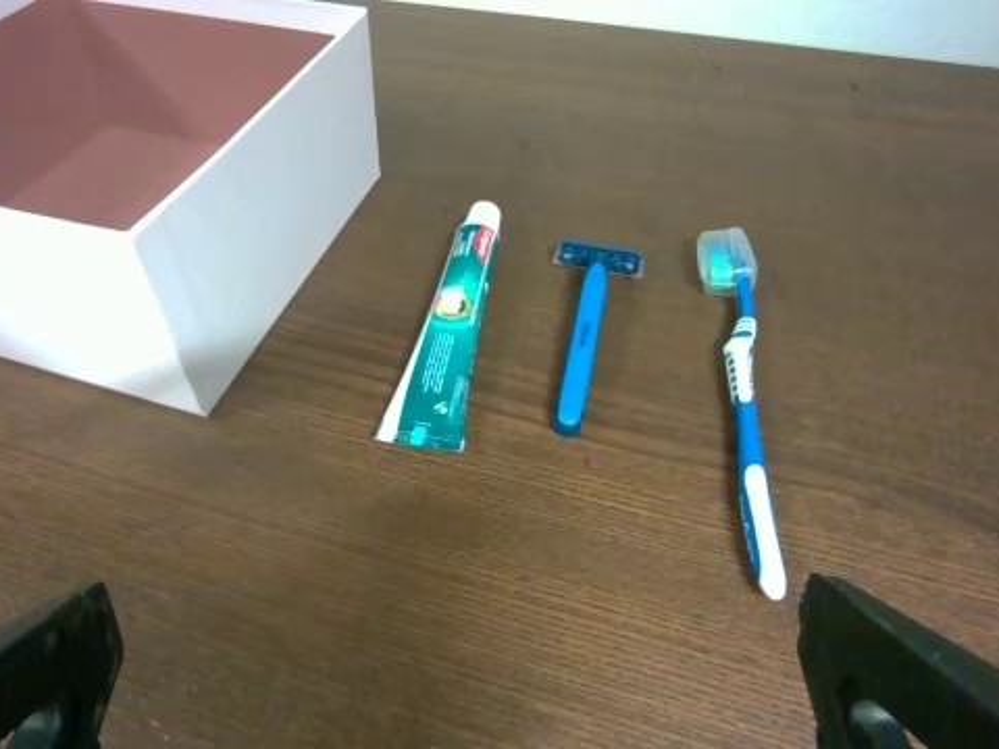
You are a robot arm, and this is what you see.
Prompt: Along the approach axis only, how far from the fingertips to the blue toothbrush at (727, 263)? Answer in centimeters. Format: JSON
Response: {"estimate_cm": 24.8}

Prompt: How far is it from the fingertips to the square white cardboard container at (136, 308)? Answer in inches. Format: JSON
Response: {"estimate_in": 7.2}

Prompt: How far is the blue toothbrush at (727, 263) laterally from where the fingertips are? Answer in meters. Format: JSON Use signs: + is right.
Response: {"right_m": 0.137}

